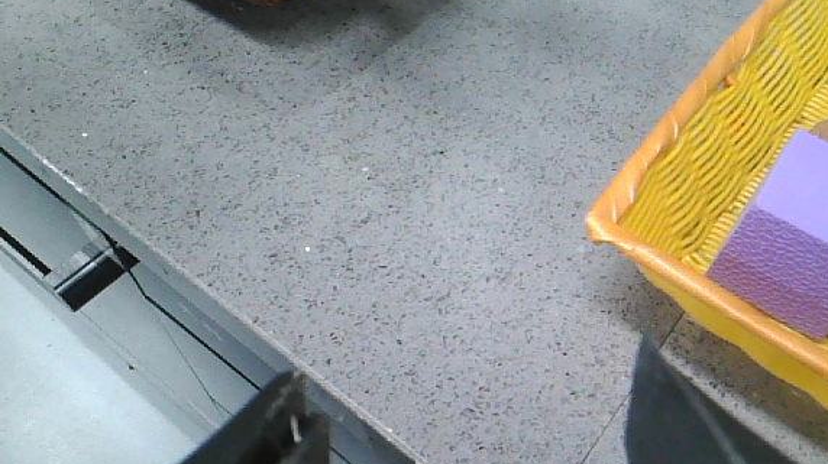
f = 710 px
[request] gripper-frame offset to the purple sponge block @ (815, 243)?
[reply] Right: 5.7 inches, down: 1.7 inches, forward: 7.2 inches.
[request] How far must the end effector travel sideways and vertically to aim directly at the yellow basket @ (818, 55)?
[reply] Right: 8.5 inches, up: 0.5 inches.
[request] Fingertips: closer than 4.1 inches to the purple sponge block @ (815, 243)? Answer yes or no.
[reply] No.
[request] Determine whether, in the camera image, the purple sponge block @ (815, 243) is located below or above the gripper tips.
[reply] Above.
